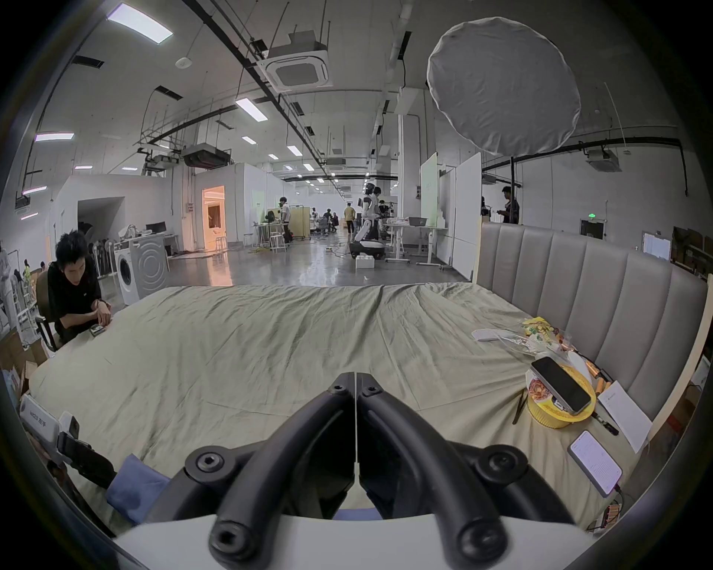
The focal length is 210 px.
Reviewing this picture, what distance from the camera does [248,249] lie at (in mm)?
5752

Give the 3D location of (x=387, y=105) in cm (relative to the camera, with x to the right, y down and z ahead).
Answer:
(92.6, -549.5, 488.6)

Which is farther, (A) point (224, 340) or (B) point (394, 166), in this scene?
(B) point (394, 166)

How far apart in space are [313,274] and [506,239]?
289.3 centimetres

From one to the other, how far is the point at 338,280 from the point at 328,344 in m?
2.433

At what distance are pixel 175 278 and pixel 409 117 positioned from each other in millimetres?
7234

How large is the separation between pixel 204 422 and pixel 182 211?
7.921 m

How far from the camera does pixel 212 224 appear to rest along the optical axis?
620.7cm

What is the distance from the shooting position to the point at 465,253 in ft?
9.120

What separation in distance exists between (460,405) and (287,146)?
8029mm

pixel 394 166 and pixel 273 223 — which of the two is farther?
pixel 394 166

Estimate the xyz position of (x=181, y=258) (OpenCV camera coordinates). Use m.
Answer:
(-5.457, -0.847, 5.046)

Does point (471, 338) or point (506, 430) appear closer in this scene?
point (506, 430)

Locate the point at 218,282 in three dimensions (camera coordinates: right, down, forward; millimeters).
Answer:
(-2283, -39, 2995)

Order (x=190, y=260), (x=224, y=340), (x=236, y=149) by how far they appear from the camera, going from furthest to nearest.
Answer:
(x=236, y=149) > (x=190, y=260) > (x=224, y=340)

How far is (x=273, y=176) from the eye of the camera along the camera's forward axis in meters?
6.580

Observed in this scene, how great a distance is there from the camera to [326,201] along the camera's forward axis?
6920mm

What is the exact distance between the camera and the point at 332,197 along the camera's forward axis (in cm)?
688.6

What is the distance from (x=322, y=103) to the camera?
16.182ft

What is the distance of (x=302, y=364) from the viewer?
18.67 inches

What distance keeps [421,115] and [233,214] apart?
6.697 metres

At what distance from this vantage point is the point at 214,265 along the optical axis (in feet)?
13.549

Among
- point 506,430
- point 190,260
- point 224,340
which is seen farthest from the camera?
point 190,260
